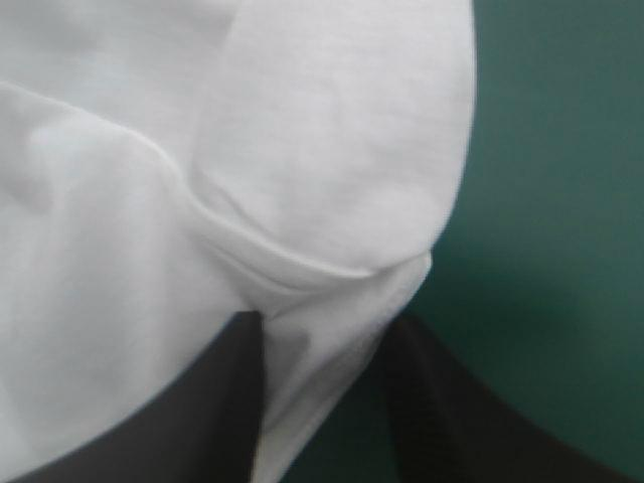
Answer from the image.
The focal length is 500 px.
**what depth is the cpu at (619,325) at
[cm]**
not in frame

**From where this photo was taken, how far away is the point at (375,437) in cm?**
12.7

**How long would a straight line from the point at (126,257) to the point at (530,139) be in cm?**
9.7

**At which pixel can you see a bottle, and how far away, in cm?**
not found

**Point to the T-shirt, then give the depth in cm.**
(302,181), 11.3 cm

